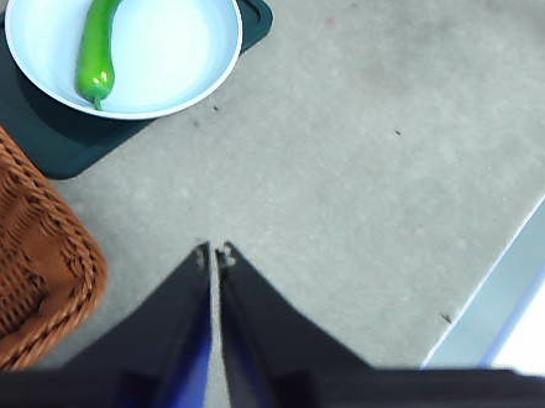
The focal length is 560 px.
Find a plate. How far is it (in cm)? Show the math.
Location: (177, 26)
Endpoints: (5, 28), (241, 28)
Apparent span = 241 - 5 = 236 px
True span ≈ 20.0 cm
Depth = focal length · true span / apparent span = 560 · 20.0 / 236 = 47.5 cm
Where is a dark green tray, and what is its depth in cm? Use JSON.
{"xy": [62, 140], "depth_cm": 45.0}
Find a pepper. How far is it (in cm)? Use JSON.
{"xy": [95, 79], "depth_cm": 45.1}
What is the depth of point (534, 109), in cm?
54.1
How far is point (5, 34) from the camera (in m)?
0.491
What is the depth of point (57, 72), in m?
0.477
